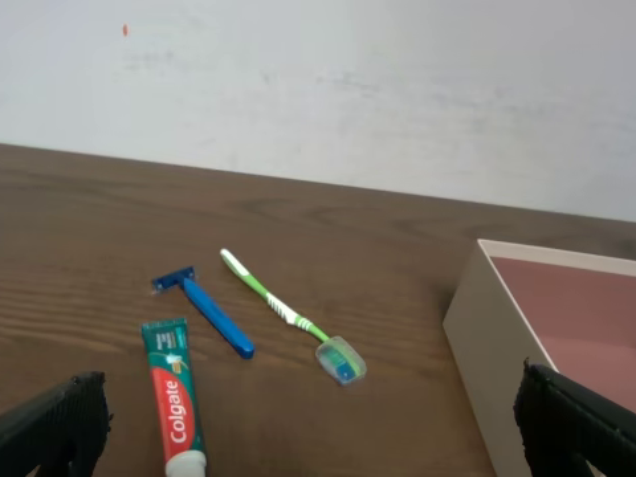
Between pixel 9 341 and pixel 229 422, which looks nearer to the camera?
pixel 229 422

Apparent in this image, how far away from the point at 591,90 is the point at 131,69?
601 millimetres

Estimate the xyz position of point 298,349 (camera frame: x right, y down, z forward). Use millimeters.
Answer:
(-16, 87, 339)

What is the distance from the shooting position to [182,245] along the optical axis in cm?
43.6

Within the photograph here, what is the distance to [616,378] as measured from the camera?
367 millimetres

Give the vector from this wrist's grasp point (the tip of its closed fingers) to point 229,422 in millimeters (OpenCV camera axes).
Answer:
(-53, 84, 179)

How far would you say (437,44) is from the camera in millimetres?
539

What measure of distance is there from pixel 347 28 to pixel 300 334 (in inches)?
14.92

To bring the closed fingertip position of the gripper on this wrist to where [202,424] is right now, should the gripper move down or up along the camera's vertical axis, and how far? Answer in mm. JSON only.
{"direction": "down", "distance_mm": 84}

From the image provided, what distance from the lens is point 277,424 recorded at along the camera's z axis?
27.9 centimetres

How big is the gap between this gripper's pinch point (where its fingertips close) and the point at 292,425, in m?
0.20

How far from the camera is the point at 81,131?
57.3cm

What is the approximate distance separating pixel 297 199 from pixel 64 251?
0.28 metres

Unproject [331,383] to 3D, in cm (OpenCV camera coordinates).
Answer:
(1.0, 10.6, 31.6)

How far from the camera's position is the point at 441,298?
430 mm

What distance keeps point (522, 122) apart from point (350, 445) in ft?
1.66

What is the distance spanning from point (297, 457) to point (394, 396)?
0.09m

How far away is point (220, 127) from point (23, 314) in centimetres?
34.6

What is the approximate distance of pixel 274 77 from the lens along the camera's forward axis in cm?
55.0

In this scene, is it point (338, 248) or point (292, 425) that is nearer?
point (292, 425)

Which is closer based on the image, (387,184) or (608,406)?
(608,406)

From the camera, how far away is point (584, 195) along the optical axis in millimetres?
662

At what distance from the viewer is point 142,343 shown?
0.32m

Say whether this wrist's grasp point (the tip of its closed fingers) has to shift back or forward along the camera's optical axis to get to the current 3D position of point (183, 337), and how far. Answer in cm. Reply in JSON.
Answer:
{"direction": "forward", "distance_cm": 21.8}

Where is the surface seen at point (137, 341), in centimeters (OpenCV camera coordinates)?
(-13.6, 7.7, 31.7)

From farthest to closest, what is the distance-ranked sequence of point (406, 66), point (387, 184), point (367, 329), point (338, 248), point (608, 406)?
1. point (387, 184)
2. point (406, 66)
3. point (338, 248)
4. point (367, 329)
5. point (608, 406)

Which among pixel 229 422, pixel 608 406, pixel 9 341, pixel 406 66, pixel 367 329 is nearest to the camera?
pixel 608 406
